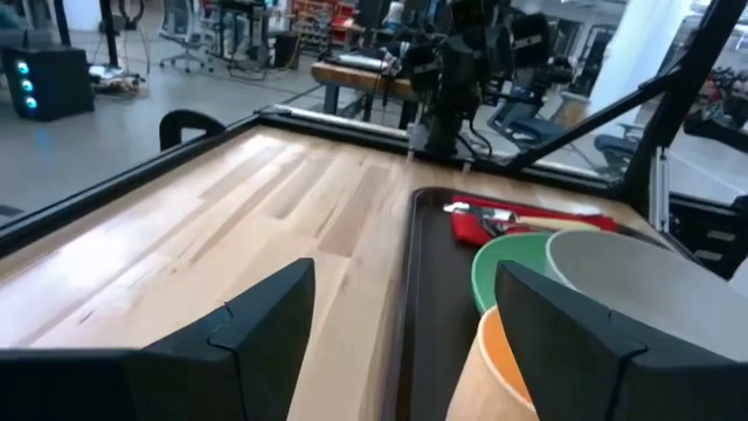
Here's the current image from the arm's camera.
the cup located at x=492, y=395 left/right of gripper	Right.
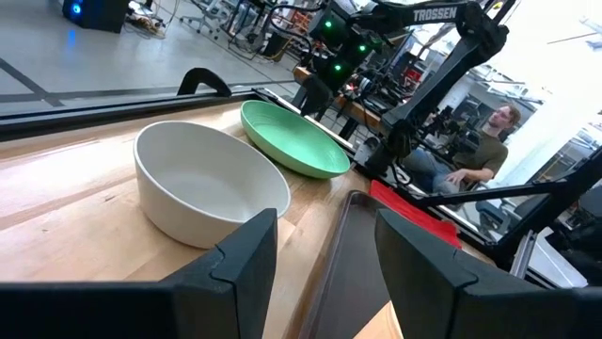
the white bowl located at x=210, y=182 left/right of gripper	Left.
